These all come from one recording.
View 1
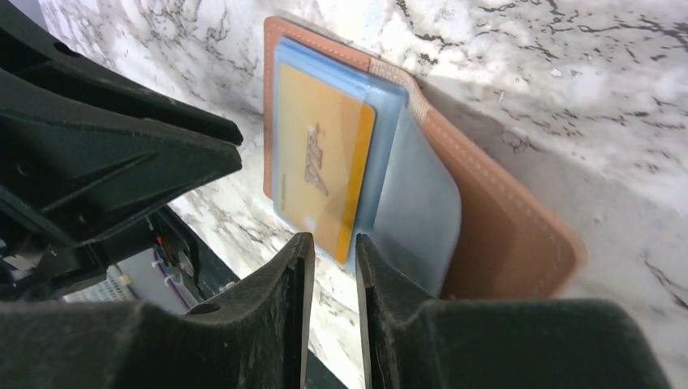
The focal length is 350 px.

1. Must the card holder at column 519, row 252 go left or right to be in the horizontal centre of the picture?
Left
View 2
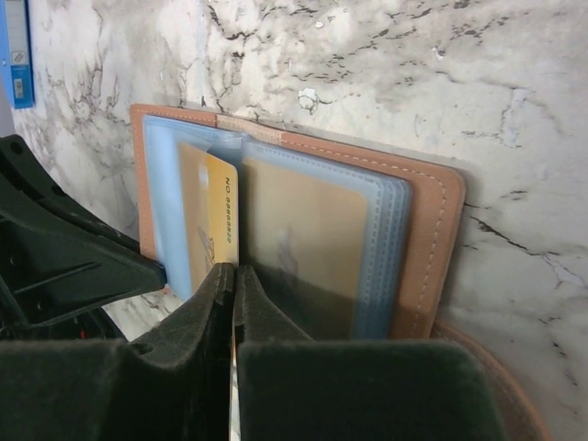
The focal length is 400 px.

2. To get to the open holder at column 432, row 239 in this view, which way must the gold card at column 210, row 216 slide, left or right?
Right
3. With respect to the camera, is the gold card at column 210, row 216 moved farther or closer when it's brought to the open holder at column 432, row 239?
Closer
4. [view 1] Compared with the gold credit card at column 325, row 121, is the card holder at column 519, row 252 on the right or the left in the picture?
Right
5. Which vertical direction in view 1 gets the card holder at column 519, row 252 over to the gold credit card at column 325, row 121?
Up
